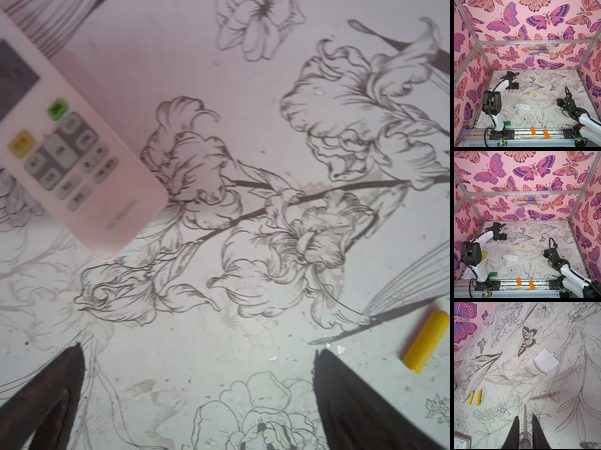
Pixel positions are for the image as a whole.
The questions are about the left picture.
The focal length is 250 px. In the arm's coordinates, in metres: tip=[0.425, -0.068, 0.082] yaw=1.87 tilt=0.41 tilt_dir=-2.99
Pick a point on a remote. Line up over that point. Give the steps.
Remote: at (46, 132)
Where the gripper would land: (187, 295)
Gap right in the image: about -0.075 m
Gap up in the image: about 0.092 m
Image right, in the arm's axes = (cos(yaw), sin(yaw)) = (cos(1.87), sin(1.87)) = (-0.295, 0.956)
Image up, in the arm's axes = (-sin(yaw), cos(yaw)) = (-0.956, -0.295)
Move = gap right * image right + gap up * image up = -0.075 * (-0.295, 0.956) + 0.092 * (-0.956, -0.295) = (-0.066, -0.099) m
Target = tip + move = (0.425, -0.068) + (-0.066, -0.099) = (0.359, -0.167) m
Length of the move = sqrt((-0.066)^2 + (-0.099)^2) = 0.119 m
Lined up before the move (within 0.02 m)? 0.119 >= 0.02, so no
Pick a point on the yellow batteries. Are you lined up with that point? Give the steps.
Yellow batteries: at (427, 340)
Where the gripper would land: (187, 295)
Gap right in the image: about 0.163 m
Gap up in the image: about -0.031 m
Image right, in the arm's axes = (cos(yaw), sin(yaw)) = (cos(1.87), sin(1.87)) = (-0.295, 0.956)
Image up, in the arm's axes = (-sin(yaw), cos(yaw)) = (-0.956, -0.295)
Move = gap right * image right + gap up * image up = 0.163 * (-0.295, 0.956) + (-0.031) * (-0.956, -0.295) = (-0.018, 0.165) m
Target = tip + move = (0.425, -0.068) + (-0.018, 0.165) = (0.407, 0.097) m
Length of the move = sqrt((-0.018)^2 + 0.165^2) = 0.166 m
Lined up (within 0.02 m)? 0.166 >= 0.02, so no
